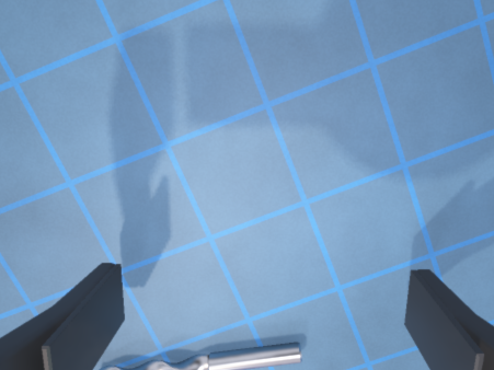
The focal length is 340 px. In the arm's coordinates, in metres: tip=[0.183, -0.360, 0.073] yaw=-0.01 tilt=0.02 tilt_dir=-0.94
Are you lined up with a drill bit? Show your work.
Drill bit: pixel (204, 363)
Going straight down, the gripper lands at: (265, 276)
Offset right in the image ≈ -0.024 m
Offset up in the image ≈ -0.034 m
Image right, in the arm's axes = (cos(yaw), sin(yaw)) = (cos(-0.01), sin(-0.01)) = (1.000, -0.010)
Image up, in the arm's axes = (-sin(yaw), cos(yaw)) = (0.010, 1.000)
Move = offset right * image right + offset up * image up = -0.024 * (1.000, -0.010) + (-0.034) * (0.010, 1.000) = (-0.024, -0.034) m
New position = tip + move = (0.183, -0.360) + (-0.024, -0.034) = (0.159, -0.394) m
Distance to move = sqrt((-0.024)^2 + (-0.034)^2) = 0.042 m
Lined up (within 0.02 m)? 0.042 >= 0.02, so no
